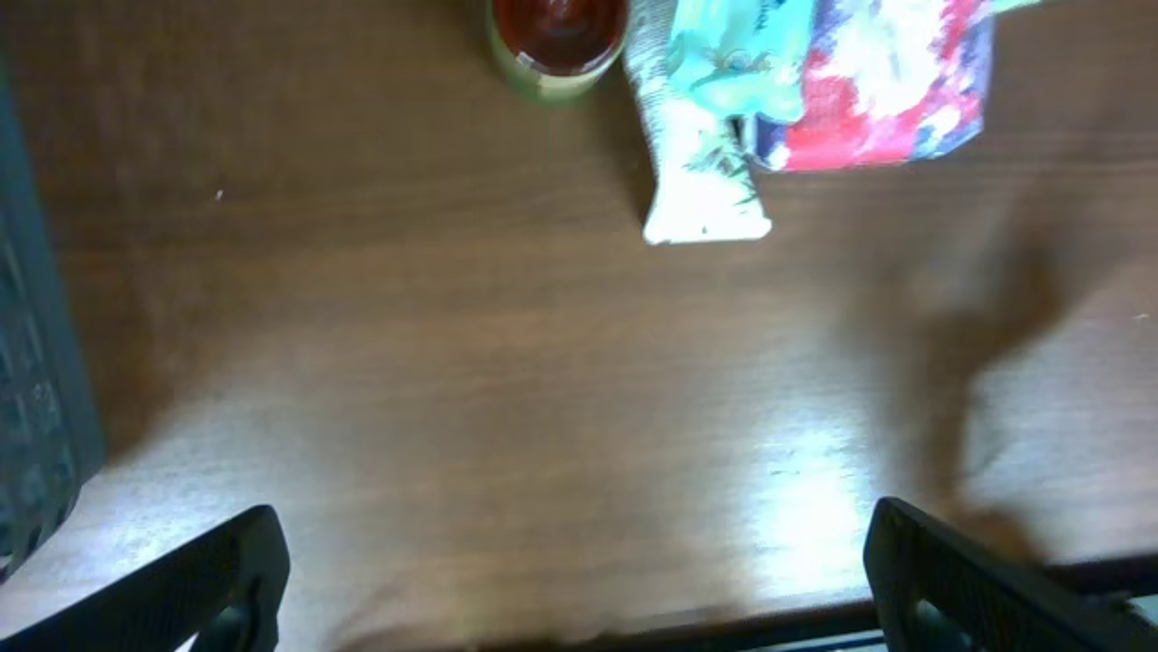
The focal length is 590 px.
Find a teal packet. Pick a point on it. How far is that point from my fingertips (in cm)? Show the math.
Where the fingertips would meet: pixel (574, 535), depth ≈ 9.5 cm
Teal packet: pixel (742, 38), depth ≈ 28.2 cm
Ahead = object depth - fingertip depth = 28.2 - 9.5 = 18.7 cm
Right of the fingertips ≈ 7.9 cm
Down from the fingertips ≈ -17.3 cm
Straight-line distance = √(ahead² + right² + down²) = √(18.7² + 7.9² + (-17.3)²) = 26.7 cm
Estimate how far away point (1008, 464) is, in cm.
44.0
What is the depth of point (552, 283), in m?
0.374
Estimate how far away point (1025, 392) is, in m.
0.427
